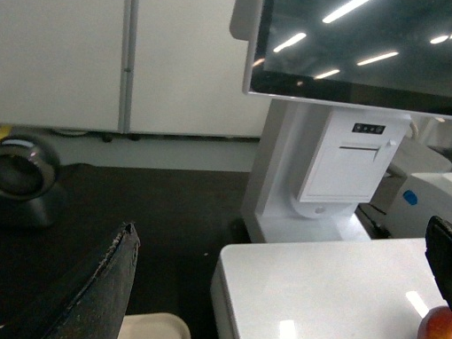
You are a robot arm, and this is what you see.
The axial distance from the jaws to the large monitor at 370,28 is 12 in.
Relative to my fingers, the large monitor at 370,28 is on my right.
